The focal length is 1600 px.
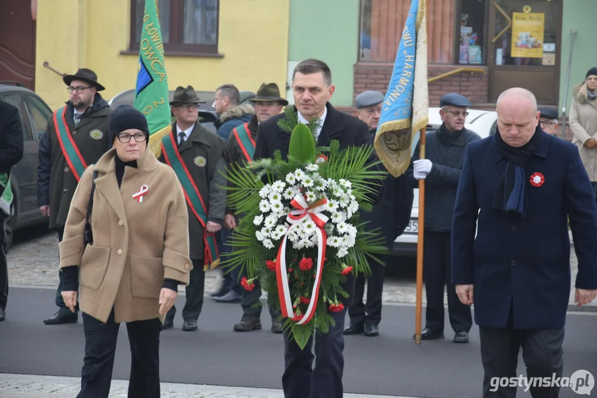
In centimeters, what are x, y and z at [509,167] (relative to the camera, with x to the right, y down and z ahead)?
(116, -17, 882)

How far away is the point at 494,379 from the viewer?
8759mm

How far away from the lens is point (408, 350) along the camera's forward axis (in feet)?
44.0

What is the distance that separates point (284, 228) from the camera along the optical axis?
27.5 feet

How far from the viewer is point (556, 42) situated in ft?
92.6

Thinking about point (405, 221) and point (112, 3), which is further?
point (112, 3)

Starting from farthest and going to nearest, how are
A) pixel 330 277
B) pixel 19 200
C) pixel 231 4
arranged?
pixel 231 4, pixel 19 200, pixel 330 277

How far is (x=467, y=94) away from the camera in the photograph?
2841 cm

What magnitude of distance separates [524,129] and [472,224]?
668 millimetres

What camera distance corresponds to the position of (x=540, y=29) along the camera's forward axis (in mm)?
28356

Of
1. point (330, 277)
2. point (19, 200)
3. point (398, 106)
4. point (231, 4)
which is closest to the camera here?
point (330, 277)

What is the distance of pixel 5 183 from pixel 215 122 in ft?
16.2

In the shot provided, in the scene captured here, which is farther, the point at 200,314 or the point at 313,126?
the point at 200,314

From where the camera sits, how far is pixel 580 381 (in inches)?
466

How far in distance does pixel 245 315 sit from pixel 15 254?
23.6 feet

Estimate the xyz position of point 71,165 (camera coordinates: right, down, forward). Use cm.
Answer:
(-202, -30, 1431)

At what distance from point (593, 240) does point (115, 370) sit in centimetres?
454

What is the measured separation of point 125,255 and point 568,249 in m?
2.45

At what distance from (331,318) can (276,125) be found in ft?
4.16

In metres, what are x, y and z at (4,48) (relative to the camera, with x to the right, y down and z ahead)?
(-5.72, -2.92, 31.21)

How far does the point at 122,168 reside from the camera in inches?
365

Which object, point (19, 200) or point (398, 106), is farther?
point (19, 200)

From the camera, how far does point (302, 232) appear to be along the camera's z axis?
833cm
